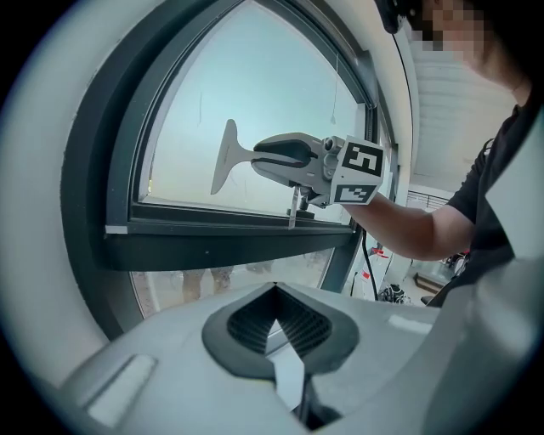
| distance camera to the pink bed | Can't see any pink bed. |
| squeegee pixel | 227,156 |
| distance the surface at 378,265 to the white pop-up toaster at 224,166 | Not in this picture. |
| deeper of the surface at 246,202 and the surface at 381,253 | The surface at 381,253. |
